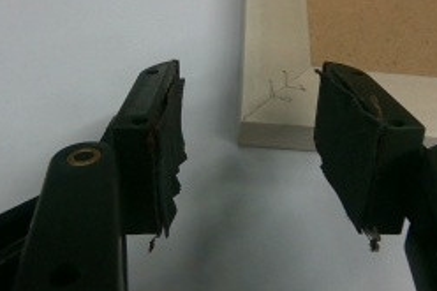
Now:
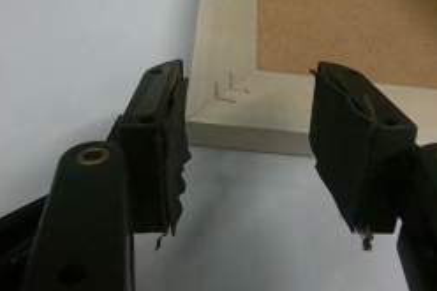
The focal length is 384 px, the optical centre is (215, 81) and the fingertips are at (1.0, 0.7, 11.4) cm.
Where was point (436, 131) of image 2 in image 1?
out of view
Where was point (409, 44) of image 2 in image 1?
out of view
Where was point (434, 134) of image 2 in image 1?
out of view
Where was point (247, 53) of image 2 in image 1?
[300, 49]
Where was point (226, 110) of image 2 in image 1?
[282, 108]
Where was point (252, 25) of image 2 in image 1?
[303, 20]
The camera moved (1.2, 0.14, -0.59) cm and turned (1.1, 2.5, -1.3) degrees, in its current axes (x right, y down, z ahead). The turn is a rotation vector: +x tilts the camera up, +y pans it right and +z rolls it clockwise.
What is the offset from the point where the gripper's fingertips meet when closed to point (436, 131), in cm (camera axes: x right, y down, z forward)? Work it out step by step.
Same point in image 1: out of view, so can't triangulate
Depth by eye ≈ 11.3 cm
Right of the camera = (x - centre x) * depth / focal length = (436 - 215) * 11.3 / 384 = 6.5 cm
Down from the camera = (y - centre y) * depth / focal length = (131 - 81) * 11.3 / 384 = 1.5 cm
Offset = (right, down, depth) - fingertips = (6.5, 1.5, 11.3) - (1.0, 0.7, 11.4) = (5.5, 0.8, -0.1) cm
Between the fingers? no
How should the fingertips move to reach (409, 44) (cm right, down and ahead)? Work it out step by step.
Same point in image 1: out of view, so can't triangulate
Depth by eye ≈ 16.7 cm
Right of the camera = (x - centre x) * depth / focal length = (409 - 215) * 16.7 / 384 = 8.4 cm
Down from the camera = (y - centre y) * depth / focal length = (44 - 81) * 16.7 / 384 = -1.6 cm
Offset = (right, down, depth) - fingertips = (8.4, -1.6, 16.7) - (1.0, 0.7, 11.4) = (7.4, -2.3, 5.3) cm
Between the fingers? no
